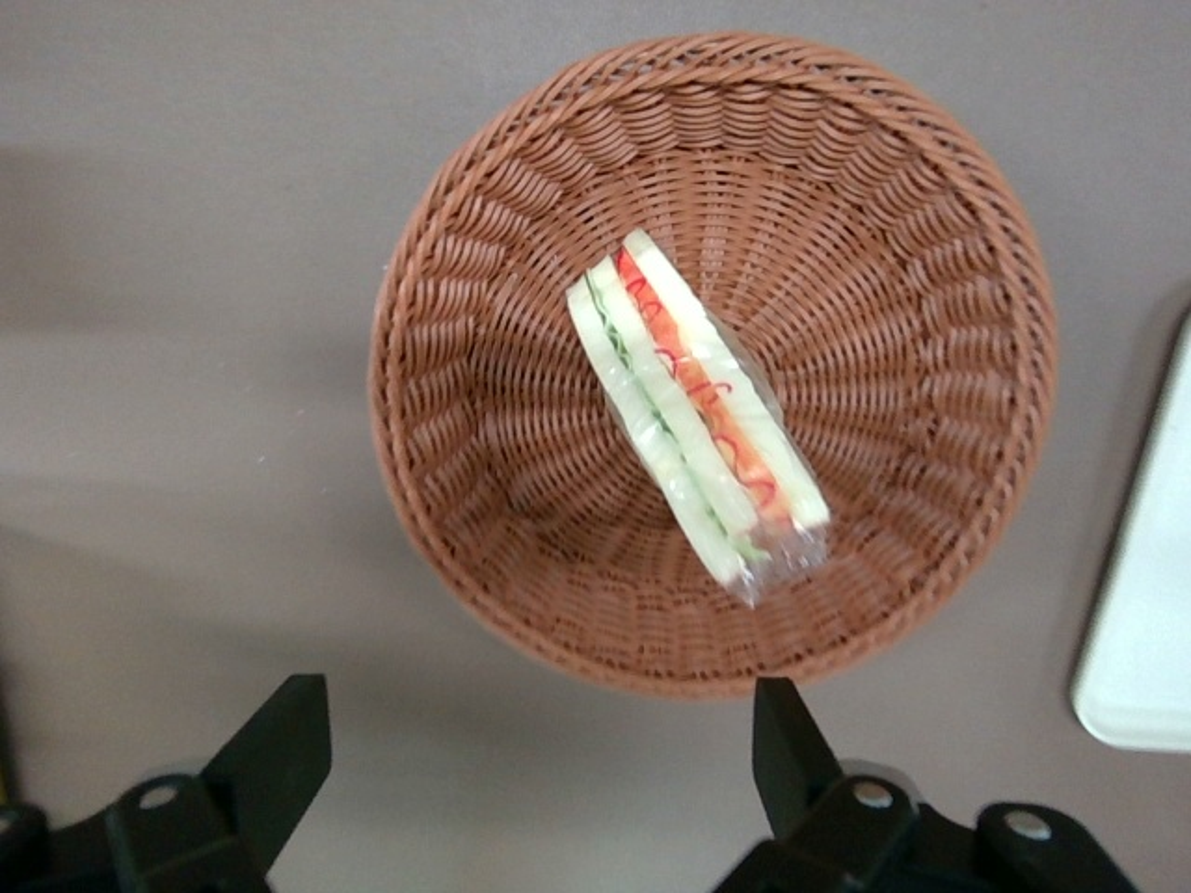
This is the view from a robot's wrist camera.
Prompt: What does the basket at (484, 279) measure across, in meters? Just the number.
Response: 0.287

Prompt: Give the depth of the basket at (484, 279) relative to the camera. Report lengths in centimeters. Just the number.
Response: 33.5

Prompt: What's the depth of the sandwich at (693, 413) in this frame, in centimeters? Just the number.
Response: 27.0

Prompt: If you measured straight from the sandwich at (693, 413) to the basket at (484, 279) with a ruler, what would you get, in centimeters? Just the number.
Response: 12.8

